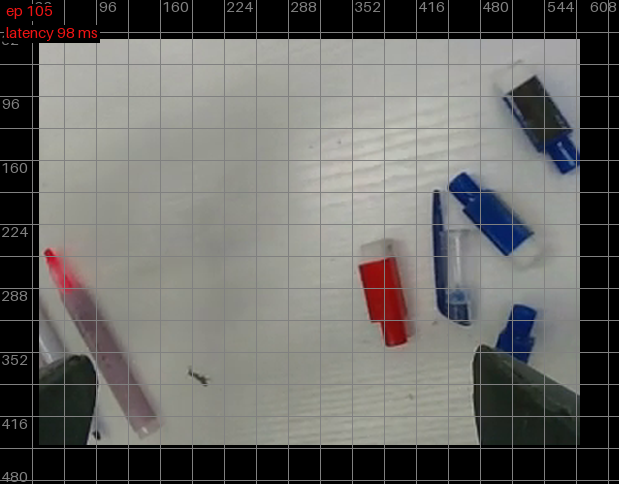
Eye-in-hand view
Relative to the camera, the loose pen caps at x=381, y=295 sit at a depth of 245 mm.
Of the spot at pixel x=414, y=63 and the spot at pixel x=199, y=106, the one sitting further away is the spot at pixel x=199, y=106.
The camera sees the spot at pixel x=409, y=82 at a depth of 248 mm.
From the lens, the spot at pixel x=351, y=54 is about 257 mm away.
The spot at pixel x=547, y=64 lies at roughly 228 mm from the camera.
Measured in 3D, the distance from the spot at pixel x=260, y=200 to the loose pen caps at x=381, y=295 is 68 mm.
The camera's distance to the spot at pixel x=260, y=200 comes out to 277 mm.
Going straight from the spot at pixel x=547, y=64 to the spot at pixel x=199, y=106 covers 142 mm.
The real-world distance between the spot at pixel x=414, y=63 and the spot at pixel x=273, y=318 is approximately 117 mm.
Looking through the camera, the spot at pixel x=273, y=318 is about 279 mm away.
